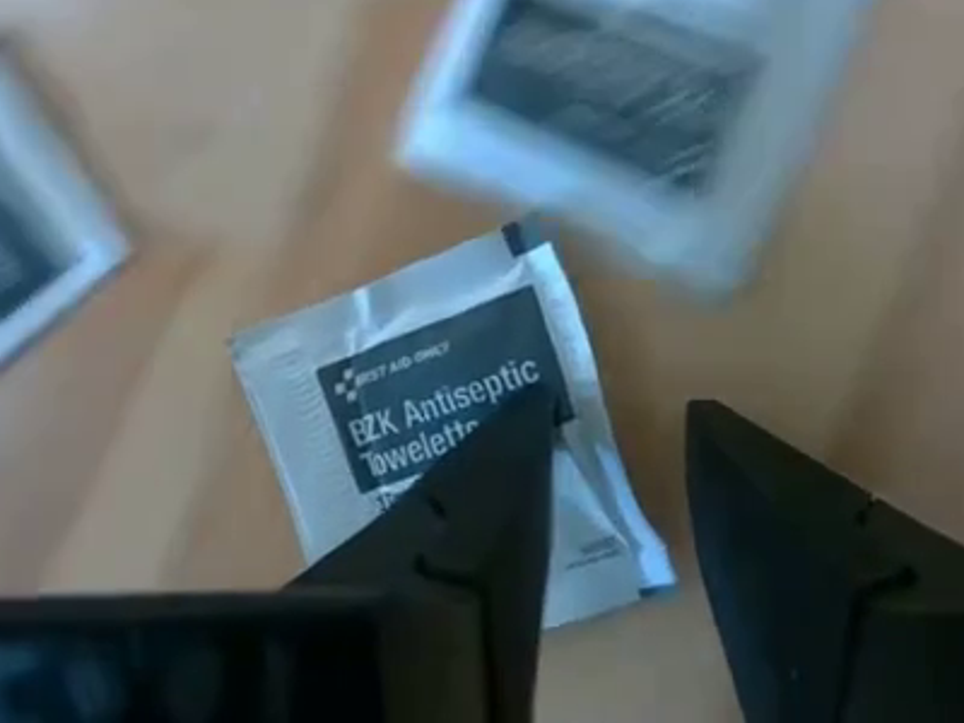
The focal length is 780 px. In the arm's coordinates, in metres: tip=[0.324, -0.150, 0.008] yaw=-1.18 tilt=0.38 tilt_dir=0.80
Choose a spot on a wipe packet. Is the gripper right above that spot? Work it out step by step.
Wipe packet: at (432, 415)
Where the gripper would land: (618, 431)
Gap right in the picture ≈ -0.027 m
Gap up in the picture ≈ 0.002 m
Picture right, in the arm's axes = (cos(yaw), sin(yaw)) = (cos(-1.18), sin(-1.18)) = (0.381, -0.925)
Picture up, in the arm's axes = (-sin(yaw), cos(yaw)) = (0.925, 0.381)
Move = gap right * picture right + gap up * picture up = -0.027 * (0.381, -0.925) + 0.002 * (0.925, 0.381) = (-0.008, 0.026) m
Target = tip + move = (0.324, -0.150) + (-0.008, 0.026) = (0.316, -0.124) m
Length of the move = sqrt((-0.008)^2 + 0.026^2) = 0.027 m
Lined up (within 0.02 m)? 0.027 >= 0.02, so no
